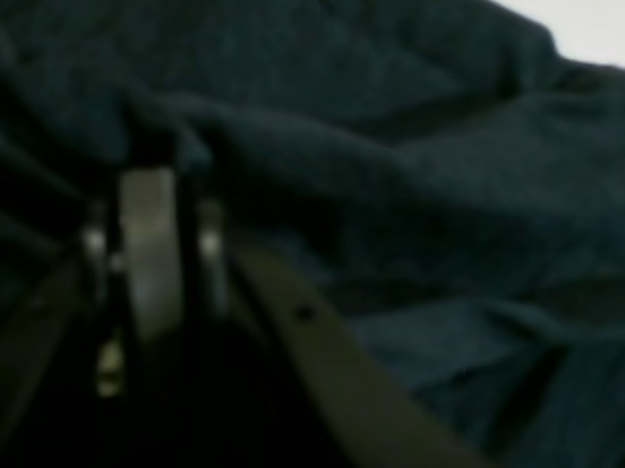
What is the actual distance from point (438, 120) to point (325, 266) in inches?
1.65

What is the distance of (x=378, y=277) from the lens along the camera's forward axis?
132mm

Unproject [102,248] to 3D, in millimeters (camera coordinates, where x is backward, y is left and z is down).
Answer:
(-95, 34, 2)

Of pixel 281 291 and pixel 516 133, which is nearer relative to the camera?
pixel 281 291

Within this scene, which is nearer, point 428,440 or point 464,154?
point 428,440

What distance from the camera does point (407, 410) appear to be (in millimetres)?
71

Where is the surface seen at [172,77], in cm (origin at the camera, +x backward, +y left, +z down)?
(-12.4, 2.8, -3.2)

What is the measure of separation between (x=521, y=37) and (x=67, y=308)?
0.112 meters

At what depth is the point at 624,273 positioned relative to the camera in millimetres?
150

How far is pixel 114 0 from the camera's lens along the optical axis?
120mm

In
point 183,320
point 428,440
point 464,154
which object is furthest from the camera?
point 464,154

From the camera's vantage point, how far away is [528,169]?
0.143m

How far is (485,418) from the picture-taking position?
137 mm

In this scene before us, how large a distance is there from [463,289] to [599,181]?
0.039 metres

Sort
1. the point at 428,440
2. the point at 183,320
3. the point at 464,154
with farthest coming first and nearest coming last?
the point at 464,154 → the point at 183,320 → the point at 428,440

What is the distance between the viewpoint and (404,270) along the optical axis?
13.4cm

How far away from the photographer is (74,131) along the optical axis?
11.3 centimetres

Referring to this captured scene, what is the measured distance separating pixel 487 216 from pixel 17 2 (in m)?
0.102

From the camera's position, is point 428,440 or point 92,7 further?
point 92,7

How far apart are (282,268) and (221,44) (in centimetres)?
5.7

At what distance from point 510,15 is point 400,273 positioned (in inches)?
2.33

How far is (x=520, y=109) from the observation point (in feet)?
0.483

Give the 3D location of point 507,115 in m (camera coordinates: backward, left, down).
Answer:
(-0.147, -0.040, -0.025)
